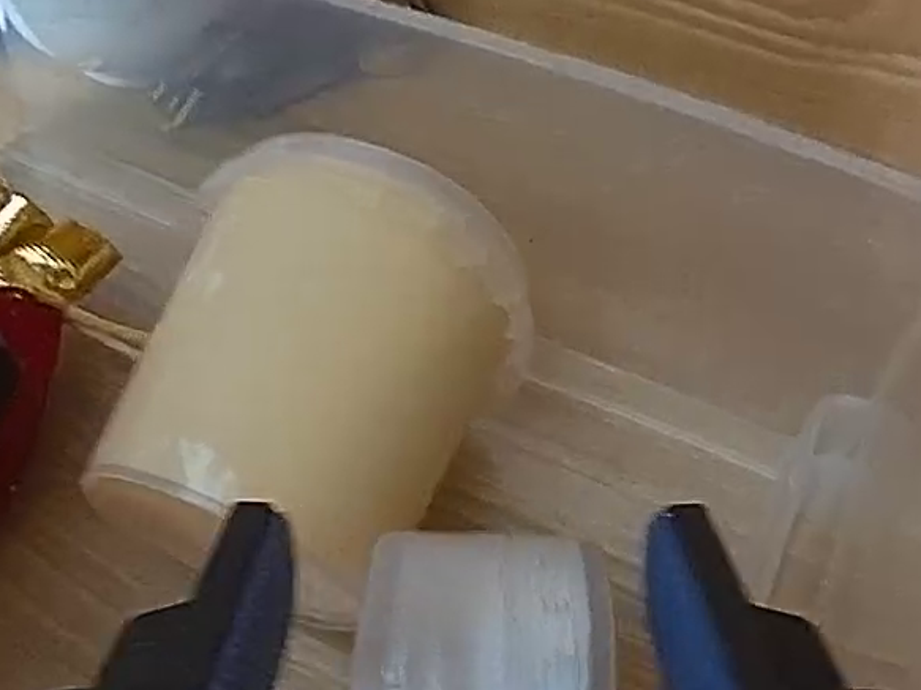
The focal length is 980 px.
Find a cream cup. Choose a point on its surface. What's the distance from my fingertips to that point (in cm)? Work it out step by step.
Where the fingertips would meet: pixel (467, 565), depth ≈ 12.9 cm
Cream cup: pixel (319, 381), depth ≈ 14.6 cm
Forward = object depth − fingertip depth = 14.6 − 12.9 = 1.7 cm
Right of the fingertips ≈ -2.2 cm
Down from the fingertips ≈ -2.4 cm
Straight-line distance = √(forward² + right² + down²) = √(1.7² + (-2.2)² + (-2.4)²) = 3.7 cm
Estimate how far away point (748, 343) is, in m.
0.204
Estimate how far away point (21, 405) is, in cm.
18.5
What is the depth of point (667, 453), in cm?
21.3
